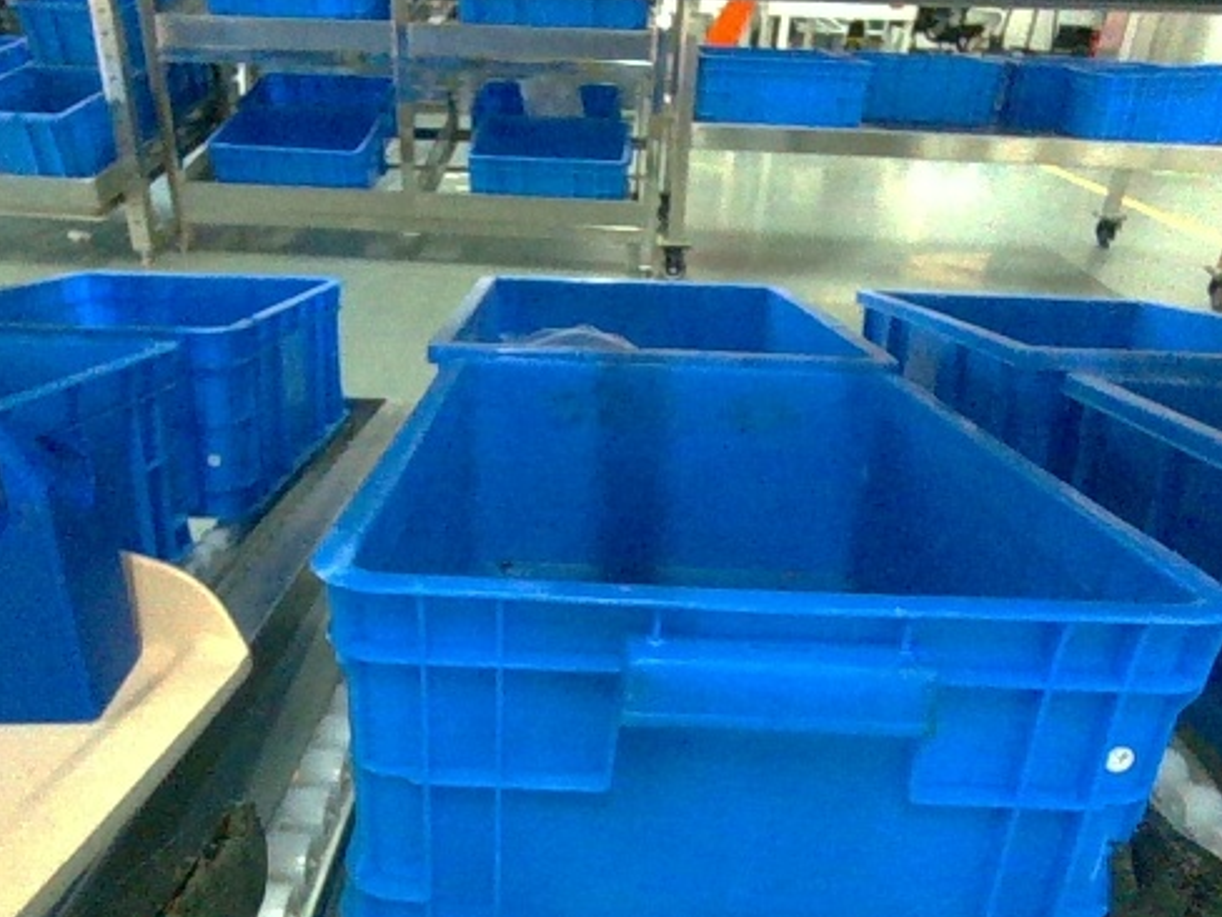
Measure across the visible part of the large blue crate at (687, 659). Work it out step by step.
Physical size ≈ 29.7 cm
Endpoints: (333, 646), (1204, 680)
Size in the image = √((1204 - 333)² + (680 - 646)²) = 872 px
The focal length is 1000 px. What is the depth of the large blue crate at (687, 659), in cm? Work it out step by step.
Depth = focal length · physical size / size in the image = 1000 · 29.7 / 872 = 34.1 cm
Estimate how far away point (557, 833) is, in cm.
36.7
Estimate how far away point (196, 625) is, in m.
0.353
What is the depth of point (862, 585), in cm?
72.7
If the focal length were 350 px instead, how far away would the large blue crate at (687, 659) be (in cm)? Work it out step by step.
Depth = focal length · physical size / size in the image = 350 · 29.7 / 872 = 11.9 cm
